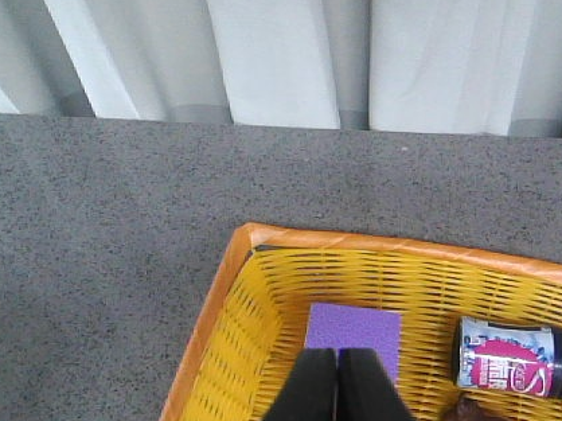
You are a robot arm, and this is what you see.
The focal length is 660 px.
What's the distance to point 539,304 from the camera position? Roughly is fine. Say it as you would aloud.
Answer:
forty-five centimetres
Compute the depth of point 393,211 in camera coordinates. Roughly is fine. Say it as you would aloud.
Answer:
fifty-five centimetres
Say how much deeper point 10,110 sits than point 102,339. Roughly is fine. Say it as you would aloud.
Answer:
fifteen centimetres
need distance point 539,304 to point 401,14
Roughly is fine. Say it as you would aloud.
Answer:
twenty-four centimetres
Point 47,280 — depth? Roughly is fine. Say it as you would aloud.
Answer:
fifty-five centimetres
